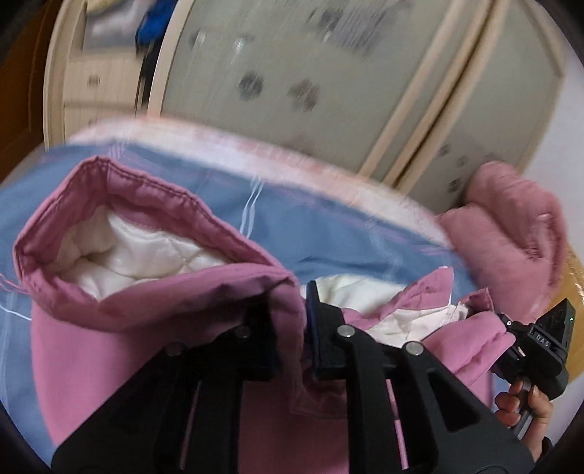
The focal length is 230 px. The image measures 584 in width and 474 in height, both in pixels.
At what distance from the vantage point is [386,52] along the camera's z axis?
49.6cm

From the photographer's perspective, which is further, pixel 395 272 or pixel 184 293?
pixel 395 272

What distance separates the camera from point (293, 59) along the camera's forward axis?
51.9cm

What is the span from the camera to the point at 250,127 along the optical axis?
660 millimetres

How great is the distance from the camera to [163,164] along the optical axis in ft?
1.218

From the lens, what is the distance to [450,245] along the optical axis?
714 millimetres

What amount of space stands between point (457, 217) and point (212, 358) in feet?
3.336

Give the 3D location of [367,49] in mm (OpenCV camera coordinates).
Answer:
(230, -565, 495)

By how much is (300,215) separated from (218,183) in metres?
0.166

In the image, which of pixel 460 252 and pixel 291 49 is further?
pixel 460 252

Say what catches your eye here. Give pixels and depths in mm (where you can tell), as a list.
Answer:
- pink padded jacket (153, 303)
- blue bed cover (329, 226): 448 mm
- rolled pink quilt (511, 233)

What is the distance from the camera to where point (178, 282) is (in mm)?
85

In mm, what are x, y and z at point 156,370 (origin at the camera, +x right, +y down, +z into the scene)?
(-44, 45, 53)

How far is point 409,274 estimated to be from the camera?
451mm

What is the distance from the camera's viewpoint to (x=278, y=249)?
1.117 feet

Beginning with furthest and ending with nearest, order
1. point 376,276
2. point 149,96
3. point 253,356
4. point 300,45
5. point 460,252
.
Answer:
point 460,252, point 149,96, point 300,45, point 376,276, point 253,356

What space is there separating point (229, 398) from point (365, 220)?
54.2 centimetres

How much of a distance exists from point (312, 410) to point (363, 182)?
0.764m
